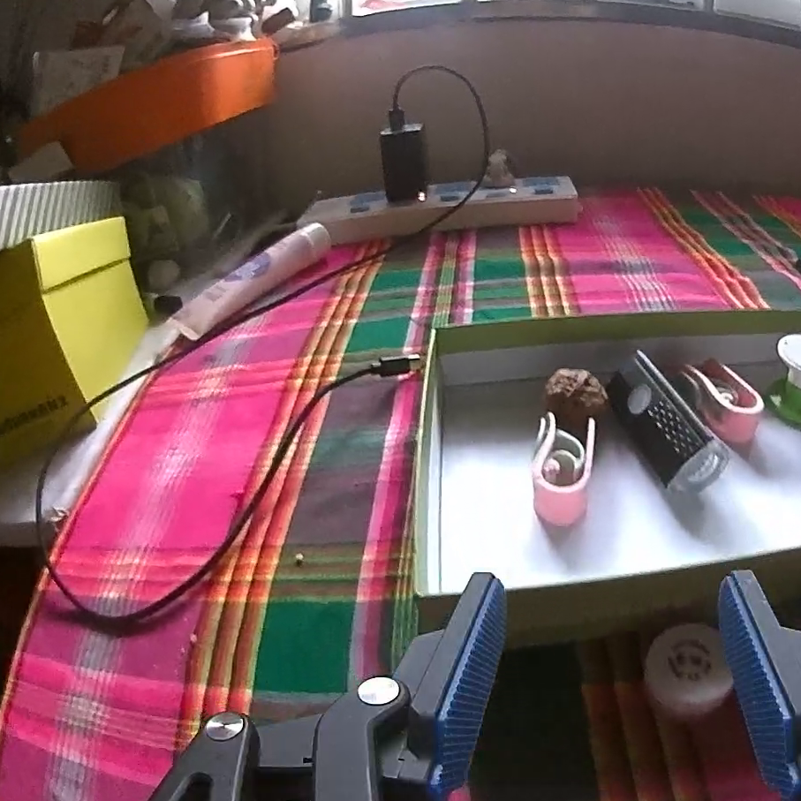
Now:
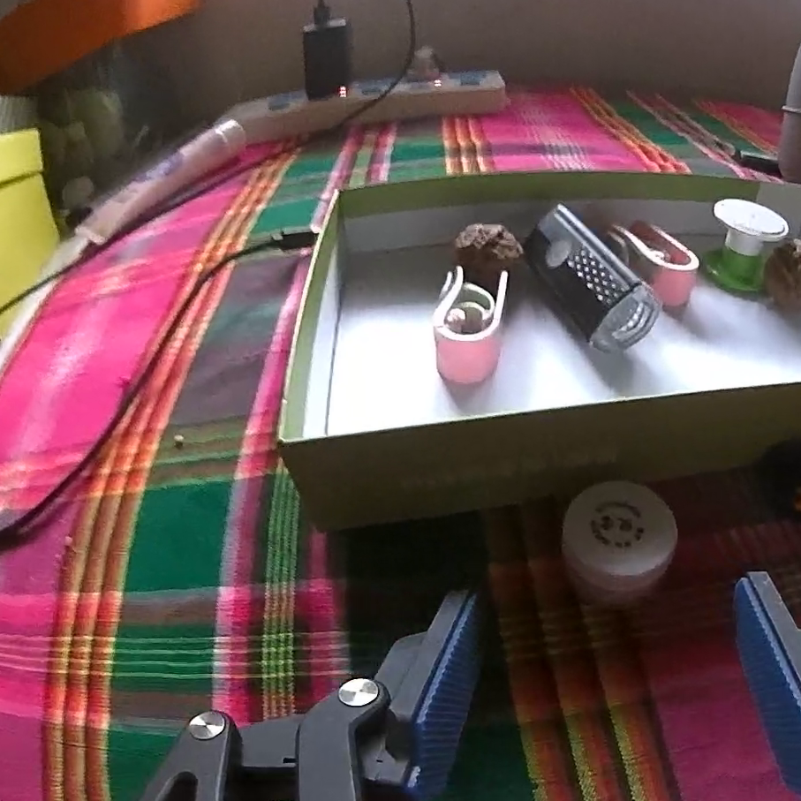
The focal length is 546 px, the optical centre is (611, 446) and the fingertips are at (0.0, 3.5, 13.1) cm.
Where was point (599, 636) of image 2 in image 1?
[670, 747]
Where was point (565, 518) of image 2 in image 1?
[648, 655]
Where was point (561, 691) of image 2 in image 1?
[638, 788]
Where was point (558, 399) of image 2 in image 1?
[640, 541]
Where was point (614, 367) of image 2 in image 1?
[688, 509]
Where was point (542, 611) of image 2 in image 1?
[625, 725]
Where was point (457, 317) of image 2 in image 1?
[552, 467]
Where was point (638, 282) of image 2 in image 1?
[710, 435]
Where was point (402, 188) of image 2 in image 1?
[493, 327]
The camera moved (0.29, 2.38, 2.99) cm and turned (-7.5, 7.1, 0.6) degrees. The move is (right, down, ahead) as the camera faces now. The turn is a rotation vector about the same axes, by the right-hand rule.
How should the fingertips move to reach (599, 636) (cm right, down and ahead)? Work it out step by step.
Match in image 1: (670, 747)
Lens distortion: too large to triangulate
Depth by eye ≈ 12.6 cm
Right of the camera ≈ -0.3 cm
Down from the camera ≈ 4.6 cm
From the fingertips = (right, down, depth) - fingertips = (-0.3, 4.6, 12.6) - (0.0, 3.5, 13.1) = (-0.3, 1.1, -0.5) cm
Is that point where the fingertips would close? yes
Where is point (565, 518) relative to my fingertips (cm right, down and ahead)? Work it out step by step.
Match in image 1: (648, 655)
Lens distortion: too large to triangulate
Depth by eye ≈ 12.6 cm
Right of the camera = (x - centre x) × depth / focal length = (565 - 611) × 12.6 / 546 = -1.1 cm
Down from the camera = (y - centre y) × depth / focal length = (518 - 446) × 12.6 / 546 = 1.7 cm
From the fingertips = (right, down, depth) - fingertips = (-1.1, 1.7, 12.6) - (0.0, 3.5, 13.1) = (-1.1, -1.8, -0.5) cm
Is that point where the fingertips would close? no
